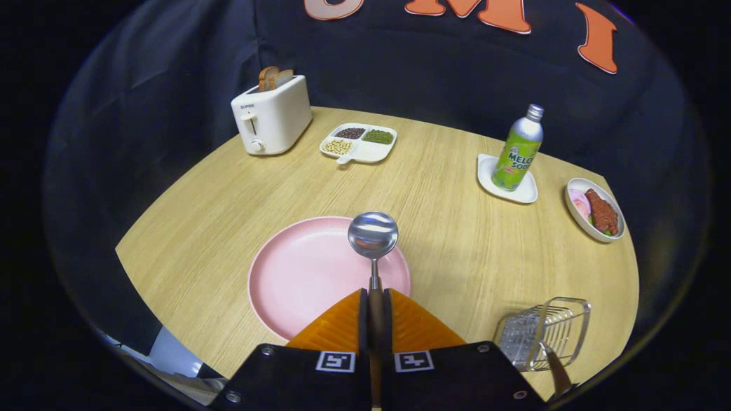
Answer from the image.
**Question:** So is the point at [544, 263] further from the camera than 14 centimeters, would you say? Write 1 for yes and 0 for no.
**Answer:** 1

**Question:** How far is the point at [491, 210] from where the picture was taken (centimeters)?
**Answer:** 37.2 centimeters

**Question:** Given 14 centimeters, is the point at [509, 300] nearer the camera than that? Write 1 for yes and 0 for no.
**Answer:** 0

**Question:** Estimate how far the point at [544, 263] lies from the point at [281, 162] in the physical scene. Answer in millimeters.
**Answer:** 570 millimeters

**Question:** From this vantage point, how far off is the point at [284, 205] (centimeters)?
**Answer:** 39.3 centimeters

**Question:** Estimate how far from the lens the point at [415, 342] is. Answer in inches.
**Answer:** 3.2 inches

